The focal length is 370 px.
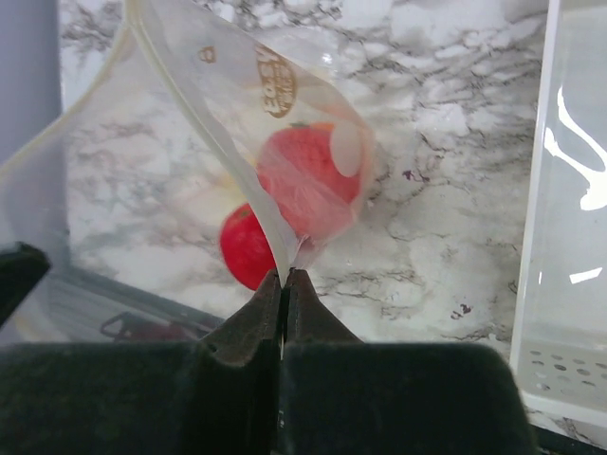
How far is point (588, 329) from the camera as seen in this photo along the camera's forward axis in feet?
0.992

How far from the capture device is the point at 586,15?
0.887ft

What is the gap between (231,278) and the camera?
0.460 m

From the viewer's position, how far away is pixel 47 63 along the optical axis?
0.570 metres

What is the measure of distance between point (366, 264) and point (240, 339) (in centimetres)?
31.0

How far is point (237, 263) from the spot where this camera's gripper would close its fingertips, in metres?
0.102

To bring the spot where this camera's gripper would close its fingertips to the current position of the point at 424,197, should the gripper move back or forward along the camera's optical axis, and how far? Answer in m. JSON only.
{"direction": "forward", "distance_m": 0.196}

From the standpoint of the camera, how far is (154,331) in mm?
535

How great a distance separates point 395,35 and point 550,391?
31.3 cm

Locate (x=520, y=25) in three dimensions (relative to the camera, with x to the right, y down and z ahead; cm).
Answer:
(17.0, -16.3, 29.2)

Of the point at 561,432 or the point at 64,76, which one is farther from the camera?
the point at 64,76

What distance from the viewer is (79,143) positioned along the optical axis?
546 millimetres

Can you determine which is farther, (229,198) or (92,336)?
(92,336)

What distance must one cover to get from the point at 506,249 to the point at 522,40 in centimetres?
17.1

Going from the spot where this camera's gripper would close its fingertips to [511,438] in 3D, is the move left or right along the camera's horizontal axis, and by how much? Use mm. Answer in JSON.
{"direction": "right", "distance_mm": 22}

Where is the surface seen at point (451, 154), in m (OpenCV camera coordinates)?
(0.129, -0.068, 0.329)

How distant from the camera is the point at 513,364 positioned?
25.6 centimetres

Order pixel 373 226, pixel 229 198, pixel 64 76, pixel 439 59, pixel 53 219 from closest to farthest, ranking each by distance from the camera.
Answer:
pixel 439 59 < pixel 373 226 < pixel 229 198 < pixel 64 76 < pixel 53 219

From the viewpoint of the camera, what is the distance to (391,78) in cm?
34.1

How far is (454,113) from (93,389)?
34.7cm

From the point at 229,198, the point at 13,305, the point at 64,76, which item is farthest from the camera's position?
the point at 64,76

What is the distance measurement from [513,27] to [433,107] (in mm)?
83

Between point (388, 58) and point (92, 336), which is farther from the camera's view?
point (92, 336)

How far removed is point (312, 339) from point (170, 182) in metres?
0.446

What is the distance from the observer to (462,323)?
0.348 meters

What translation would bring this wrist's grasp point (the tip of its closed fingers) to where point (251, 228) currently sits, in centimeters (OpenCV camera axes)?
(-2.9, -2.0, 8.6)

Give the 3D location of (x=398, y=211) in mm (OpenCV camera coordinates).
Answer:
(89, -18, 358)
